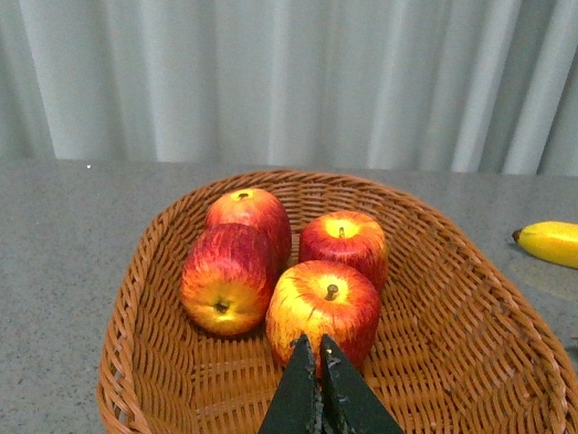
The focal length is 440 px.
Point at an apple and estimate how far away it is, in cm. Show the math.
Position in the image: (230, 269)
Edges: (210, 331), (245, 225)
Apparent size = √((245 - 210)² + (331 - 225)²) = 112 px
Real size ≈ 7.6 cm
Depth = focal length × real size / apparent size = 440 × 7.6 / 112 = 29.9 cm
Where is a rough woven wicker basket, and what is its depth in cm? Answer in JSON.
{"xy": [471, 372], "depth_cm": 26.2}
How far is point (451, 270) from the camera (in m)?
0.32
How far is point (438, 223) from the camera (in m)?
0.35
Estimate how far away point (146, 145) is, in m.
0.66
